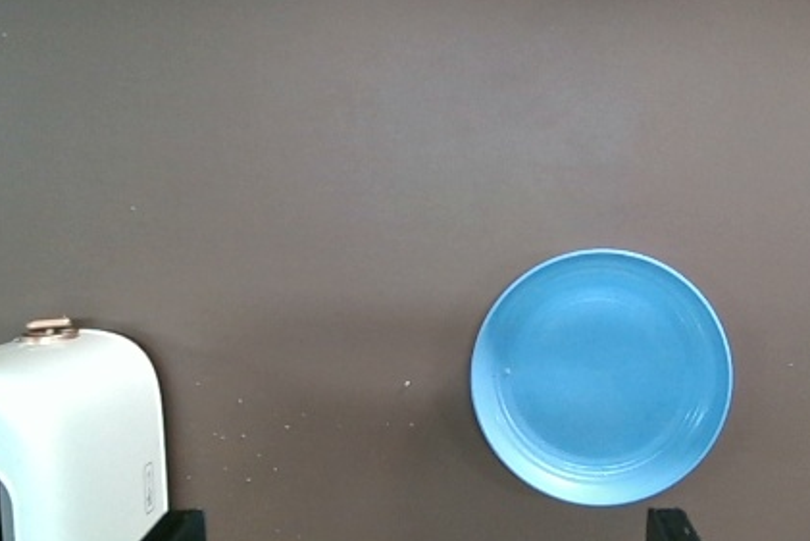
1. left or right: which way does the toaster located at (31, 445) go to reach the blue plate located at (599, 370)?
right
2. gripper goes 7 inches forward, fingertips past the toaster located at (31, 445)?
no
